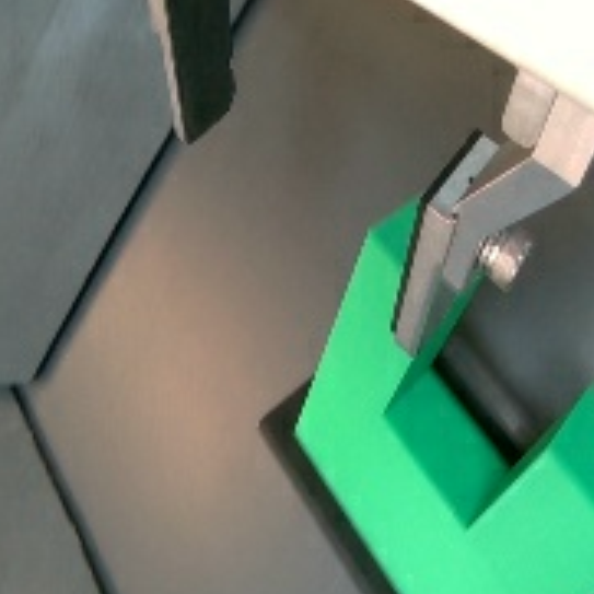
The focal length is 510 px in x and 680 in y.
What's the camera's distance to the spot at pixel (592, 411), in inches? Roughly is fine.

6

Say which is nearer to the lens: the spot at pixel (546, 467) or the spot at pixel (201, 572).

spot at pixel (546, 467)

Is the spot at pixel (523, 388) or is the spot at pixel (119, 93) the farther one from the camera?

spot at pixel (119, 93)

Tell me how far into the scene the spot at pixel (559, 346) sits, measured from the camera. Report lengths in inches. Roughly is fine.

9

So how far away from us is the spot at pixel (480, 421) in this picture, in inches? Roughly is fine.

9

